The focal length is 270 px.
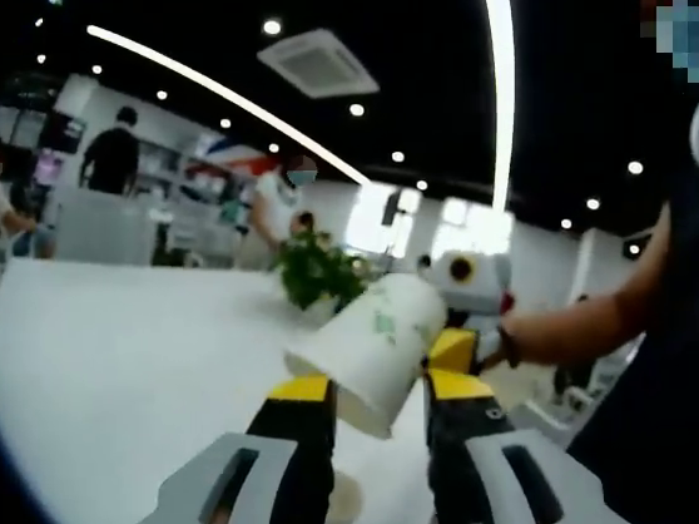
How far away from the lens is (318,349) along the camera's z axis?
0.113 m

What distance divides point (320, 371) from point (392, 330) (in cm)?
3.9

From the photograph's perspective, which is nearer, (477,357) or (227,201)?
(477,357)

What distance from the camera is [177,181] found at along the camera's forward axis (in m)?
4.192

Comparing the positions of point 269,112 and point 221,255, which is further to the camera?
point 269,112

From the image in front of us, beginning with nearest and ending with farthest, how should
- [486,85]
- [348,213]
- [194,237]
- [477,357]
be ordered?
[477,357] → [486,85] → [194,237] → [348,213]

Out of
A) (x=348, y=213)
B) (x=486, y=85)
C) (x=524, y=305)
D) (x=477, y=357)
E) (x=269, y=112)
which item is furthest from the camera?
(x=348, y=213)

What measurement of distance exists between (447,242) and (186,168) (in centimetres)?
561.5

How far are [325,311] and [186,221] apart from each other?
2.418 m

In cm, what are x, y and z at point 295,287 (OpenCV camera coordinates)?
(-18.4, 8.6, 88.5)

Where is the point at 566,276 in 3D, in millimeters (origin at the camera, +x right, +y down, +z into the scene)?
(4446, 309, 4145)

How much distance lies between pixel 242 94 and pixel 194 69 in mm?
957

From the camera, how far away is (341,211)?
6373mm

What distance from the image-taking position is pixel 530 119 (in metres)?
2.161

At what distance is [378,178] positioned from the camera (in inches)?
242.98

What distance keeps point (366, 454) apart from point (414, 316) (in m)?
0.367

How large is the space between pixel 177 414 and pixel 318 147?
16.769ft

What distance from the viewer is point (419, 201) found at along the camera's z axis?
5.790m

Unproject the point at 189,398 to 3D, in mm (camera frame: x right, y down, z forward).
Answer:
(-281, 232, 357)

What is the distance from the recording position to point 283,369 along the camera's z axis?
0.571 metres

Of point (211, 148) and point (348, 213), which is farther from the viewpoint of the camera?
point (348, 213)

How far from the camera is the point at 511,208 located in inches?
190.95

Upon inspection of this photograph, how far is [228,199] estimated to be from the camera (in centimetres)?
487.8
